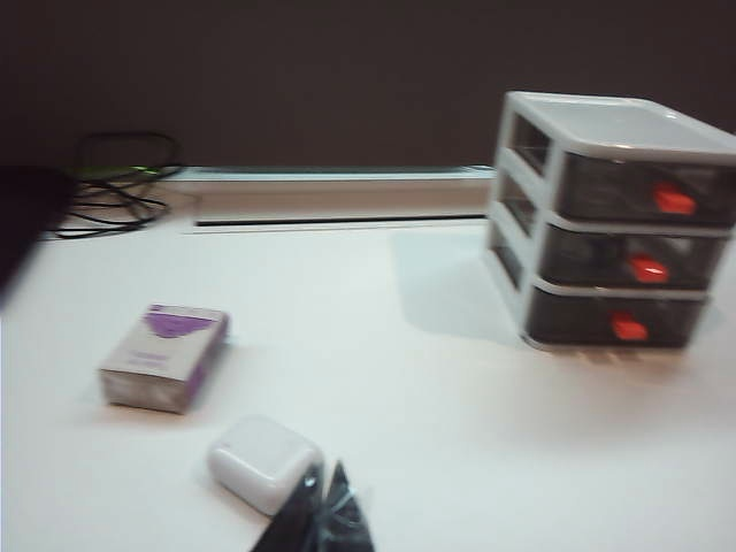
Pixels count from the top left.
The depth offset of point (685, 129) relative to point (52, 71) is -197 mm.
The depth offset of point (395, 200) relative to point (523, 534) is 399 mm.
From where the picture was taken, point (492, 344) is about 406 mm away.
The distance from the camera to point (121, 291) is 437 mm.
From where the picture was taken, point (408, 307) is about 444 mm away.
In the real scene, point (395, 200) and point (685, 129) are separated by 350 mm, point to point.
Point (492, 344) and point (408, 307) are 78 mm apart.
